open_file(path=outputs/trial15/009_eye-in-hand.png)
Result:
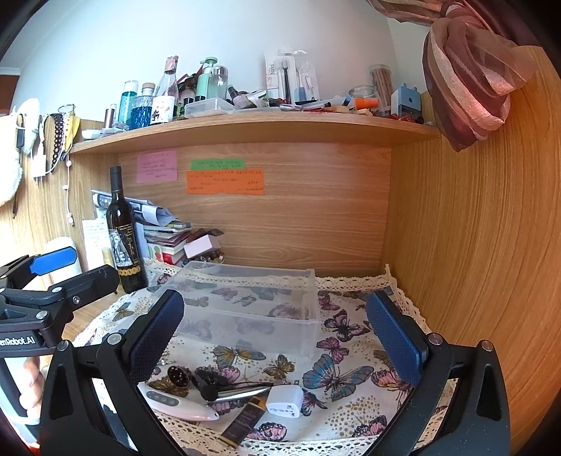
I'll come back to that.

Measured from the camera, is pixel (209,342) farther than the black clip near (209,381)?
yes
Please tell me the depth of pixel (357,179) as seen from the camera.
48.4 centimeters
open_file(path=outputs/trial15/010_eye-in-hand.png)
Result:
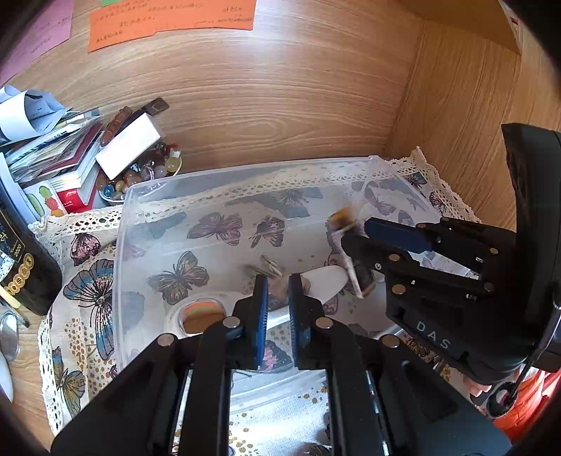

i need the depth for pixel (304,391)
11.8 centimeters
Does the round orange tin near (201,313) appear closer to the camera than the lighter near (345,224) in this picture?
yes
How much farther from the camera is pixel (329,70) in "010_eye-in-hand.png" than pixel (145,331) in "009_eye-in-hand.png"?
19.0 centimeters
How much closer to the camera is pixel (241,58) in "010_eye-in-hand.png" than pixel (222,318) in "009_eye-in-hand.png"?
6.7 centimeters
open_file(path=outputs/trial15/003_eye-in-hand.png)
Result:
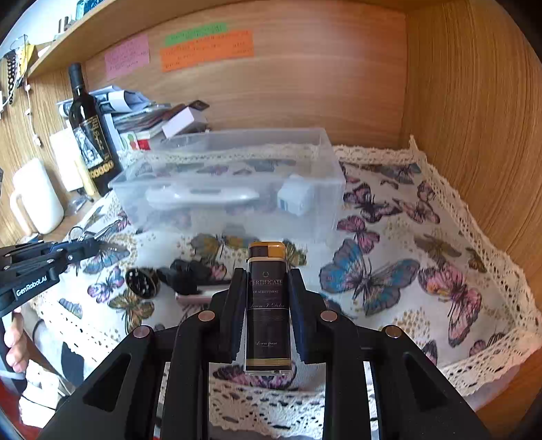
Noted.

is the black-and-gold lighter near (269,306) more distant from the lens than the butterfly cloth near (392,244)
no
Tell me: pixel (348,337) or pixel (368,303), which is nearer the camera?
pixel (348,337)
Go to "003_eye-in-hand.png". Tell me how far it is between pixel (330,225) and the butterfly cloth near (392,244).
7.4 centimeters
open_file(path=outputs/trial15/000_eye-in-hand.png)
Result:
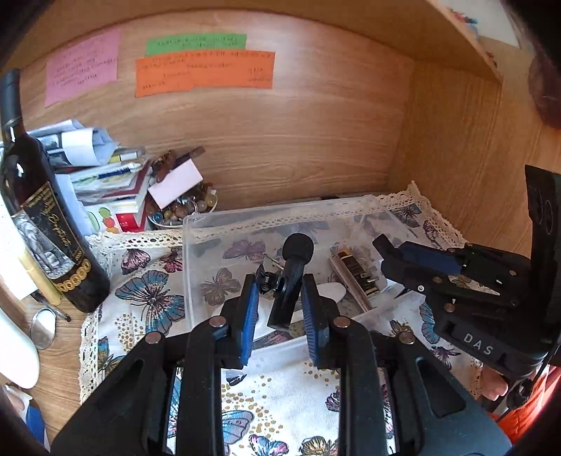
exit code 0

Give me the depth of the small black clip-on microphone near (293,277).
11.8 centimeters
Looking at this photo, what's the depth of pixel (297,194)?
42.4 centimeters
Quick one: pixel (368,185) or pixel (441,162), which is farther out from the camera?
pixel (368,185)
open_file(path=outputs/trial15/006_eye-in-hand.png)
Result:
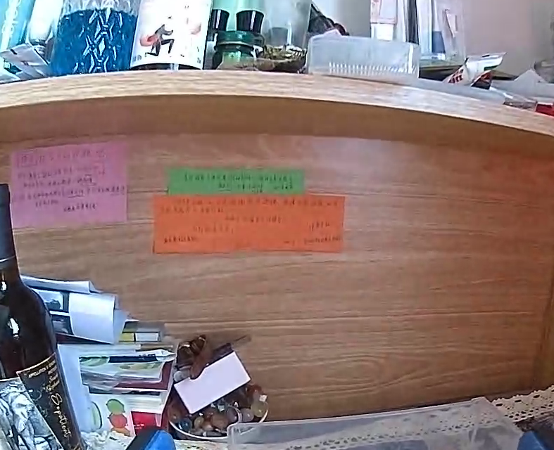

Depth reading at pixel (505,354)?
52.5 centimeters
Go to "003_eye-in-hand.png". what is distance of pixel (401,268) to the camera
16.1 centimeters
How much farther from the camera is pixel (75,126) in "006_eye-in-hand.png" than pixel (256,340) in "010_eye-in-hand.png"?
27.8 centimeters
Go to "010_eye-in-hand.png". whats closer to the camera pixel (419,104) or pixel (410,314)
pixel (410,314)
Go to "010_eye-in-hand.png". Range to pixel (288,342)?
14.5 centimeters
